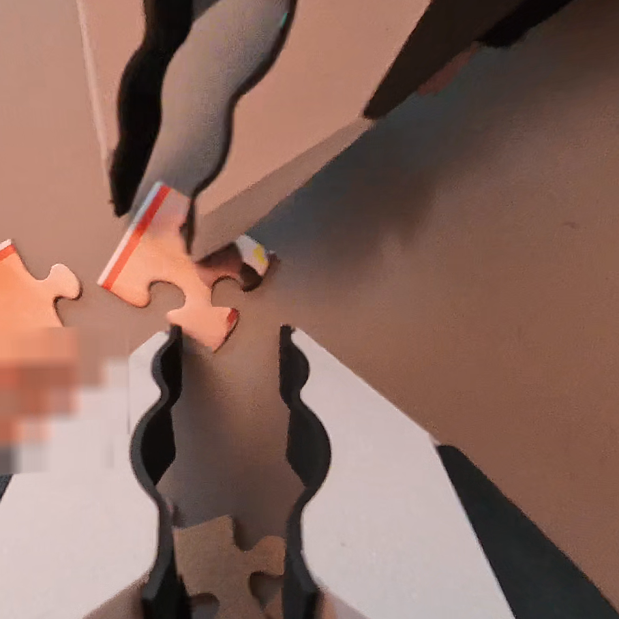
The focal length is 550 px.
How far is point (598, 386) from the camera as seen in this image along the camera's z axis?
0.533 feet

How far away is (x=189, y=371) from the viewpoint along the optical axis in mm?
152

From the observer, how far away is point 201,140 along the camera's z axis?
164mm

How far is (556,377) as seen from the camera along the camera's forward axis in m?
0.162

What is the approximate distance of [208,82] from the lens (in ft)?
0.548

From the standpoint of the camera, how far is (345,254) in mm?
162

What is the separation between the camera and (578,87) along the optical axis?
17.7cm

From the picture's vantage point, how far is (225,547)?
5.65 inches

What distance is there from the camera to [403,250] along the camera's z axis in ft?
0.538
